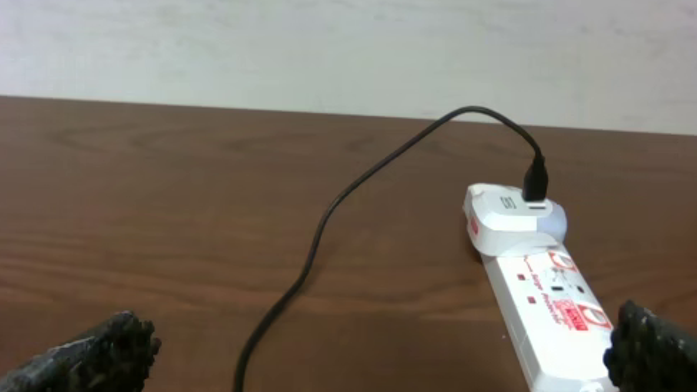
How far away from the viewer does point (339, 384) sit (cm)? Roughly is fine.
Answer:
27
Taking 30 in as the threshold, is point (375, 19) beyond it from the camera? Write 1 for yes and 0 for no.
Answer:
0
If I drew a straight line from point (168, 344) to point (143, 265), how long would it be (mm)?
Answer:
83
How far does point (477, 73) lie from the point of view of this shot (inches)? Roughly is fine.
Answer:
23
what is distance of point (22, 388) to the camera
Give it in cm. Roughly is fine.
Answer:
7
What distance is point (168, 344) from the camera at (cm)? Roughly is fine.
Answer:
30
